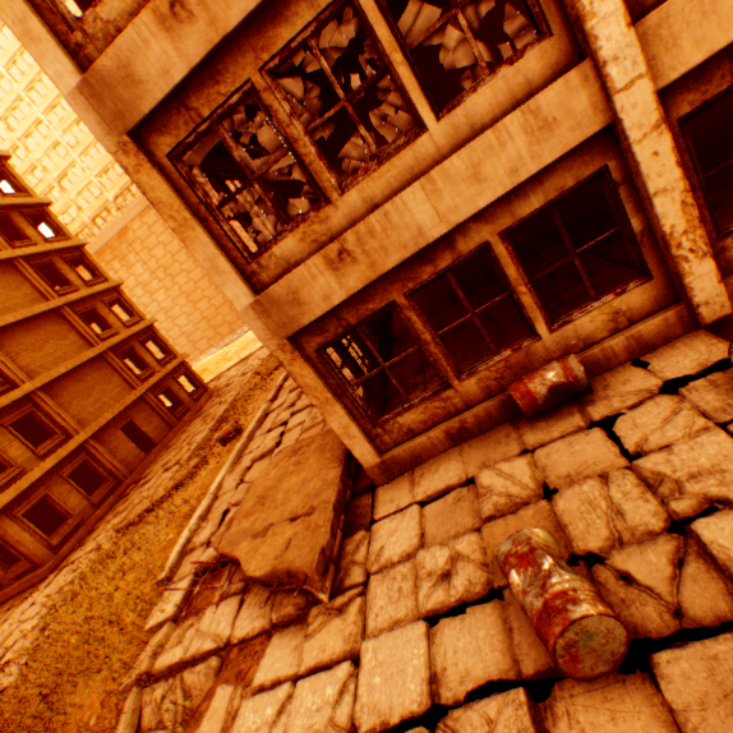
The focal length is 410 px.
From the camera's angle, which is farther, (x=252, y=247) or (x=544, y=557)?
(x=252, y=247)

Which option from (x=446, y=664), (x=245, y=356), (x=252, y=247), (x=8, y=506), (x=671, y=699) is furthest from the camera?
(x=252, y=247)

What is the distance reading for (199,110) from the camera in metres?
4.79

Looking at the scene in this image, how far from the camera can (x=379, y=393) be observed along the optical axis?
26.8 ft

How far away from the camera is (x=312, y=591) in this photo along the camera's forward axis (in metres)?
5.30

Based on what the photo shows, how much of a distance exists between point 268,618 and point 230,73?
6.86 meters

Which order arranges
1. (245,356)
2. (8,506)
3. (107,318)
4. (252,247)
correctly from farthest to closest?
(252,247) > (245,356) > (107,318) > (8,506)

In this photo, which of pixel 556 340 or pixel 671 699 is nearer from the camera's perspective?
pixel 671 699

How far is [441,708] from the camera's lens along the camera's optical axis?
10.9 feet

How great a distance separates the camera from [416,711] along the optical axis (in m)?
3.41

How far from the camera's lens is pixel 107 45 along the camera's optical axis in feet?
15.1

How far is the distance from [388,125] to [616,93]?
50.3 ft

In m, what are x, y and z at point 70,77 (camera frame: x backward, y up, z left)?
(-4.65, 3.24, 3.32)

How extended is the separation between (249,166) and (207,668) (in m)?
8.76

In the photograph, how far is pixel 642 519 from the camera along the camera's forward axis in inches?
141

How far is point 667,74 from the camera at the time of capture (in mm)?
4230

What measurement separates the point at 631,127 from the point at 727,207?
351 centimetres

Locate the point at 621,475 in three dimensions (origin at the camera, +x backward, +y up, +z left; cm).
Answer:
(-399, -108, -251)

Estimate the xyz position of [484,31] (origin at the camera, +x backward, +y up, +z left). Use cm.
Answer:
(-1029, 836, -295)

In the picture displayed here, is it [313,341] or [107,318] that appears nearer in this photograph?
[313,341]

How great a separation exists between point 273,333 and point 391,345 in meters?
5.52

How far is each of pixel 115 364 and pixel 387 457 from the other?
74.2ft

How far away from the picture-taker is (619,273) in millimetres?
6720
